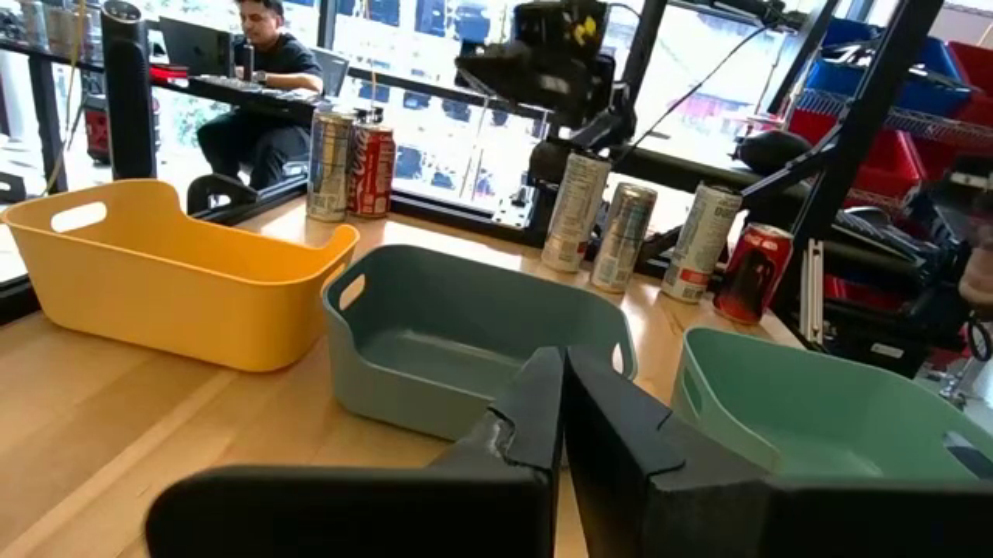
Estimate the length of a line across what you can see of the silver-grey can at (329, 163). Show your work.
Real span ≈ 5.0 cm
Endpoints: (310, 162), (347, 165)
Span in pixels = √((347 − 310)² + (165 − 162)²) = 37 px
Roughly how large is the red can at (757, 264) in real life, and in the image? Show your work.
Real span ≈ 13.2 cm
Endpoints: (734, 320), (774, 227)
Span in pixels = √((774 − 734)² + (320 − 227)²) = 101 px
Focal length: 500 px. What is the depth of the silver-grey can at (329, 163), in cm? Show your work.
Distance = focal length × real span / span in pixels = 500 × 5.0 / 37 = 67.6 cm
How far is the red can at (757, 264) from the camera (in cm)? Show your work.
Distance = focal length × real span / span in pixels = 500 × 13.2 / 101 = 65.3 cm
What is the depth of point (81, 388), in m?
0.304
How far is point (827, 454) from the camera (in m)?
0.423
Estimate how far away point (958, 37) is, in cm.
193.6
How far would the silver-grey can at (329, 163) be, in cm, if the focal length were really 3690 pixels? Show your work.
Distance = focal length × real span / span in pixels = 3690 × 5.0 / 37 = 498.6 cm
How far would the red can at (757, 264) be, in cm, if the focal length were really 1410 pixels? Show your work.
Distance = focal length × real span / span in pixels = 1410 × 13.2 / 101 = 184.3 cm
